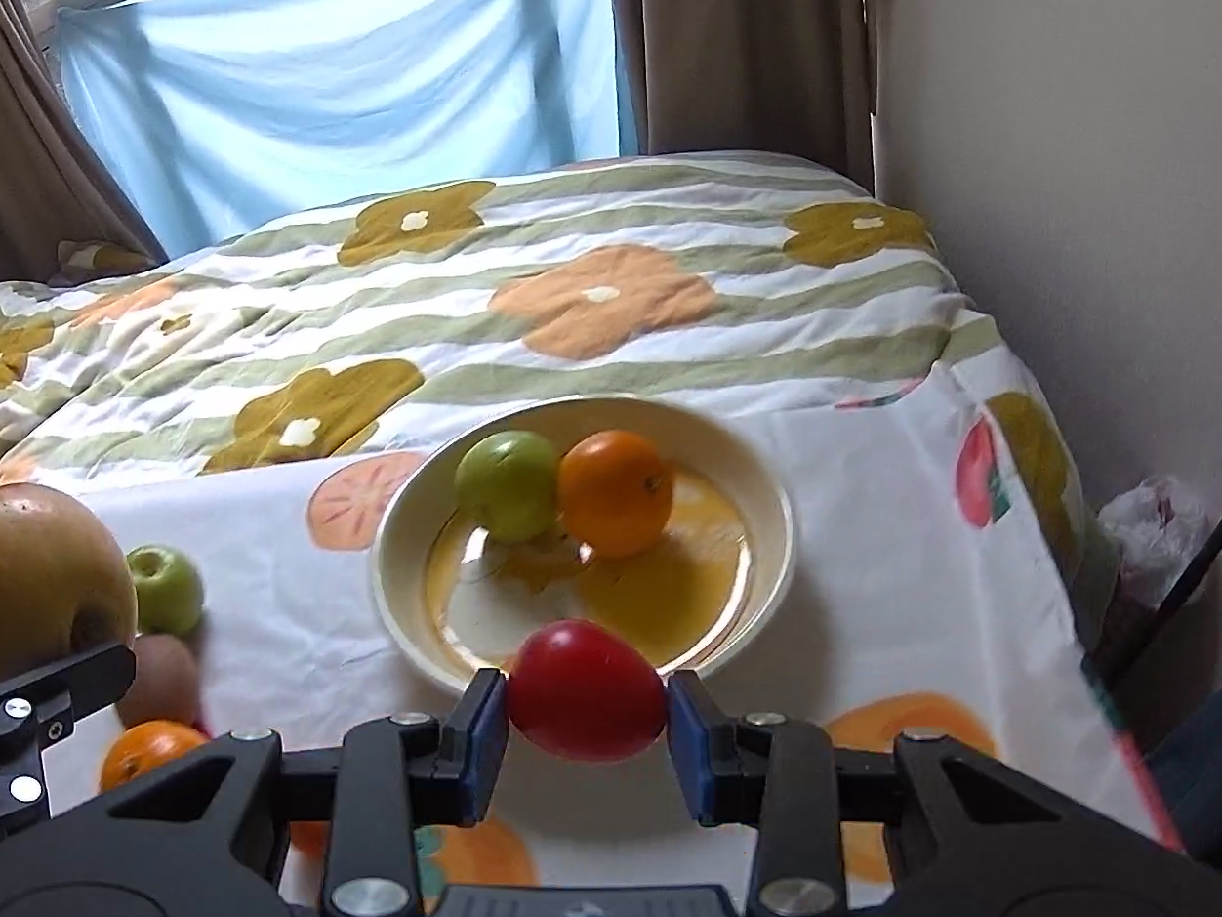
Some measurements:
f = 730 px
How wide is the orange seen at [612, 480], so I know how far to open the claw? 0.053 m
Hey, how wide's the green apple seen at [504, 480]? 0.051 m
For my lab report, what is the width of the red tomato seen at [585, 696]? 0.031 m
